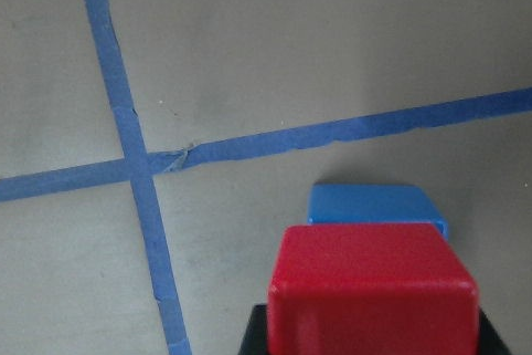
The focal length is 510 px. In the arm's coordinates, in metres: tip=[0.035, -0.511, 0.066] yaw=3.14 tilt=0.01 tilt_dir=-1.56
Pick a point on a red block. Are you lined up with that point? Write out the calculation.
Red block: pixel (370, 316)
Going straight down, the gripper lands at: (364, 330)
Gap right in the image: about -0.001 m
Gap up in the image: about 0.022 m
Image right, in the arm's axes = (cos(yaw), sin(yaw)) = (cos(3.14), sin(3.14)) = (-1.000, 0.002)
Image up, in the arm's axes = (-sin(yaw), cos(yaw)) = (-0.002, -1.000)
Move = gap right * image right + gap up * image up = -0.001 * (-1.000, 0.002) + 0.022 * (-0.002, -1.000) = (0.001, -0.022) m
New position = tip + move = (0.035, -0.511) + (0.001, -0.022) = (0.036, -0.533) m
Distance to move = sqrt(0.001^2 + (-0.022)^2) = 0.022 m
Lined up (within 0.02 m)? 0.022 >= 0.02, so no
